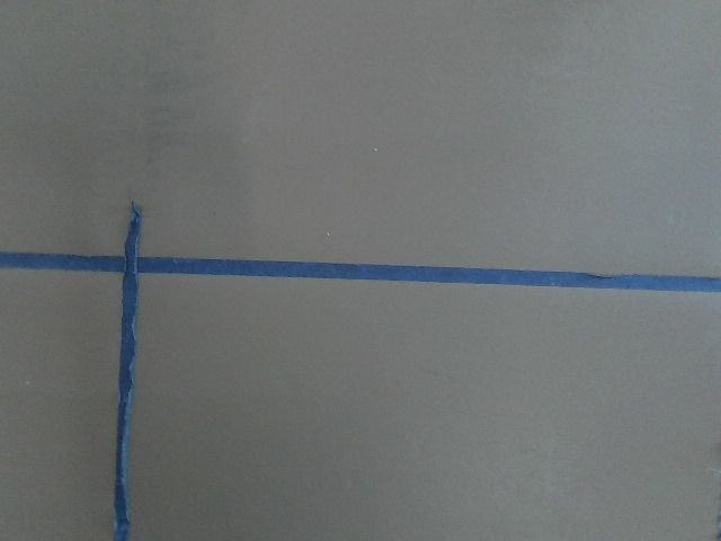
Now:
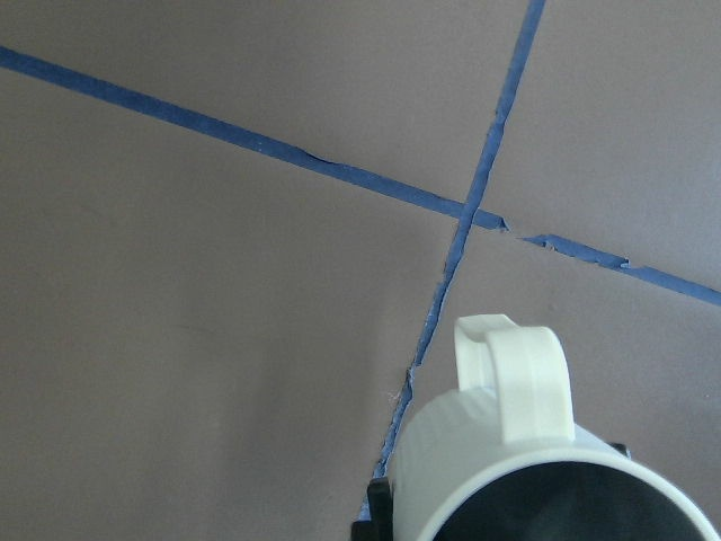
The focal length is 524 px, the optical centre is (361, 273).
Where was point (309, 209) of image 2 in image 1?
[604, 321]
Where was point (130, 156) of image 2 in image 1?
[452, 319]
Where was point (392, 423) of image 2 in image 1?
out of view
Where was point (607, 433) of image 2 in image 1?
out of view
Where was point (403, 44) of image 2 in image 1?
[647, 160]
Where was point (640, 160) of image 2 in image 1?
out of view
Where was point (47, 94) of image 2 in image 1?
[382, 289]
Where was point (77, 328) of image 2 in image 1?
[440, 476]
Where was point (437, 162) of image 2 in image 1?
[703, 248]
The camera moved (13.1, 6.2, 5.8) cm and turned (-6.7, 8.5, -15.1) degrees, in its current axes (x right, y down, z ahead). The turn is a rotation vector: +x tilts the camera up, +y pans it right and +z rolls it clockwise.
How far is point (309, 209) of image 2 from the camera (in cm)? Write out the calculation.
Same point in image 1: (604, 321)
Lens distortion: small
Corrected for the turn = (604, 321) rotated by (6.7, -8.5, 15.1) degrees = (502, 307)
Parallax in x = 502 - 309 = 193 px
Pixels from centre = 502 - 361 = 141 px
Depth = (focal length * move right - pixels from centre * move ahead) / parallax = (524 * 13.1 - 141 * 5.8) / 193 = (6864.4 - 817.8) / 193 = 6046.6 / 193 = 31.3 cm
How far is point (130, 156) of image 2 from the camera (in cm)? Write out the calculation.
Same point in image 1: (452, 319)
Lens distortion: small
Corrected for the turn = (452, 319) rotated by (6.7, -8.5, 15.1) degrees = (367, 270)
Parallax in x = 367 - 130 = 237 px
Pixels from centre = 367 - 361 = 6 px
Depth = (focal length * move right - pixels from centre * move ahead) / parallax = (524 * 13.1 - 6 * 5.8) / 237 = (6864.4 - 34.8) / 237 = 6829.6 / 237 = 28.8 cm
